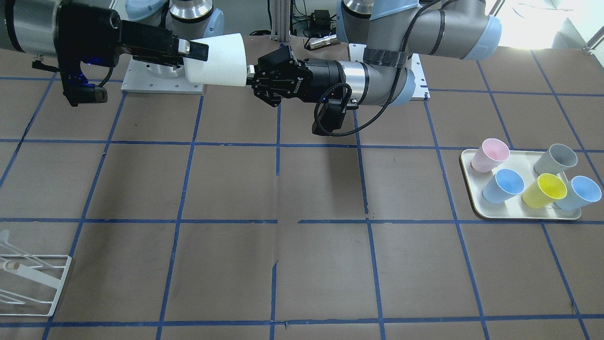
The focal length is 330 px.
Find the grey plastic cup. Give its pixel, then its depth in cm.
(558, 158), 92.5 cm
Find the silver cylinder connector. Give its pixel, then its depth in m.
(328, 40), 1.180 m
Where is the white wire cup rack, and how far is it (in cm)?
(31, 284), 74.4 cm
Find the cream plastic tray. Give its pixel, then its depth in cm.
(515, 190), 87.1 cm
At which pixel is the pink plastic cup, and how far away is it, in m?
(492, 152), 0.938 m
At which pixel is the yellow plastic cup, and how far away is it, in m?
(547, 188), 0.884 m
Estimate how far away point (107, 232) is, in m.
0.817
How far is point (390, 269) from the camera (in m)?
0.803
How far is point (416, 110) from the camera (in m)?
1.060
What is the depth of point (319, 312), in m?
0.746
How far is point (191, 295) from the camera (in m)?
0.753
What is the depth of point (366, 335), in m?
0.728
